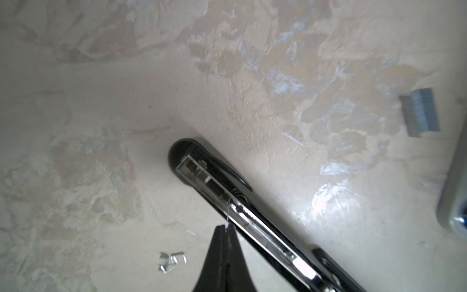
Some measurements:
Q: Along the approach direction, how far is the open stapler seen at (265, 232) past the fingertips? Use a full sentence.
A: The remaining forward travel before the fingers are even with the open stapler seen at (265, 232) is 0.013 m.
Q: Tell me which way, left or right, the TCP should go for the open stapler seen at (265, 232). Use a full sentence.
A: Horizontally, the open stapler seen at (265, 232) is offset from the gripper to the right.
